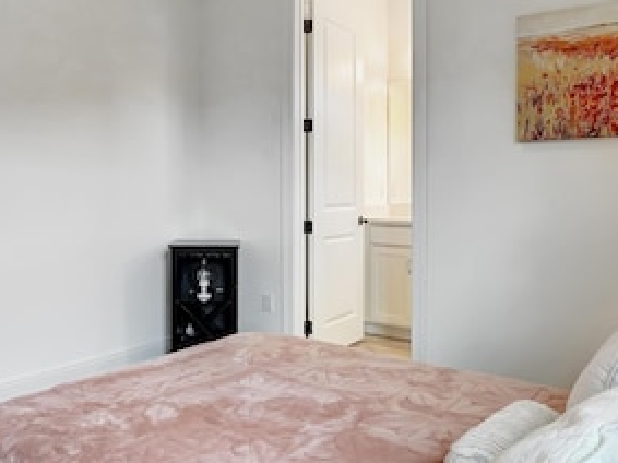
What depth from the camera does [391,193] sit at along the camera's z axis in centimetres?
533

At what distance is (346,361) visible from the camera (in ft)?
7.26

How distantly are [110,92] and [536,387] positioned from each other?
107 inches

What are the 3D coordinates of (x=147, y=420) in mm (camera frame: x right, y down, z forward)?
(-417, 476, 1602)

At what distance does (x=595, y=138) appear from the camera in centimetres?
287

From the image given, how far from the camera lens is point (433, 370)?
7.16 ft

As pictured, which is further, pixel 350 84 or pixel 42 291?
pixel 350 84

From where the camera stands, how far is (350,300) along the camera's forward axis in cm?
451

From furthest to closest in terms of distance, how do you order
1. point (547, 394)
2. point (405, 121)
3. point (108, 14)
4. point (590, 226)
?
point (405, 121) > point (108, 14) > point (590, 226) > point (547, 394)

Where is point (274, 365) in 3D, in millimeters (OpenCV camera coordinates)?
(-129, 437, 2132)

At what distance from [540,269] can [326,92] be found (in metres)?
1.69

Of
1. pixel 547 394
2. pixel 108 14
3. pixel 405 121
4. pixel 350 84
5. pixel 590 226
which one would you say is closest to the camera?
pixel 547 394

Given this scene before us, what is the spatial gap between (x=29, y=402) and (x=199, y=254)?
7.36 ft

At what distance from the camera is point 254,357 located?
2.21m

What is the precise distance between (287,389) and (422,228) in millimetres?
1627

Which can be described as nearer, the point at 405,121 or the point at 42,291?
the point at 42,291

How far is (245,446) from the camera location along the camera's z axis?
149cm

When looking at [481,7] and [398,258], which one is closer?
[481,7]

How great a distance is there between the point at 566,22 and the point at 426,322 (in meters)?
1.53

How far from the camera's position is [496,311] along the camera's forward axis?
319 cm

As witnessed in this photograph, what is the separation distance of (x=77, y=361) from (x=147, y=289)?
63 cm

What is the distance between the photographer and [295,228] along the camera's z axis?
153 inches

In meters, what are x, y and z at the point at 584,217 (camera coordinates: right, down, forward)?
(1.15, -0.07, 2.93)
